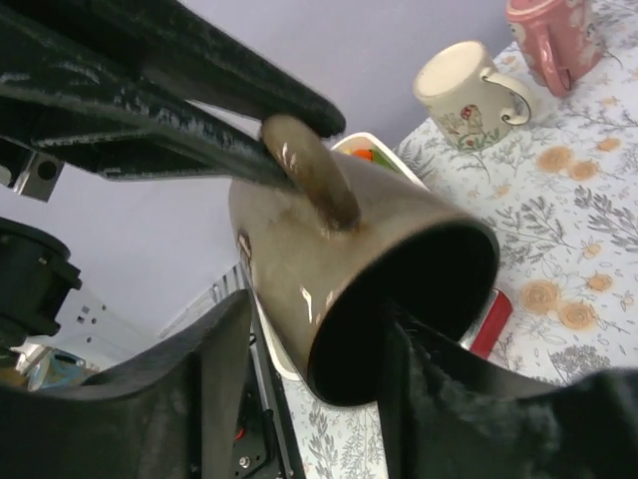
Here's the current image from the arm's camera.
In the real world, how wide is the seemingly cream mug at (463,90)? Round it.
In reality, the seemingly cream mug at (463,90) is 10 cm wide.
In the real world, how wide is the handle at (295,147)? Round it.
In reality, the handle at (295,147) is 1 cm wide.
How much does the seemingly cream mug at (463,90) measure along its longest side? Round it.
The true length of the seemingly cream mug at (463,90), not its pixel size, is 14 cm.
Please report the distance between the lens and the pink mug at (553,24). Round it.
The camera is separated from the pink mug at (553,24) by 51 cm.
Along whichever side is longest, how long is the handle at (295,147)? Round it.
The longest side of the handle at (295,147) is approximately 3 cm.
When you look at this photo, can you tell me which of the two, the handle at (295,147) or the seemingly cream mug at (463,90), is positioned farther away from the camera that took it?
As for the handle at (295,147) and the seemingly cream mug at (463,90), the farther away is the seemingly cream mug.
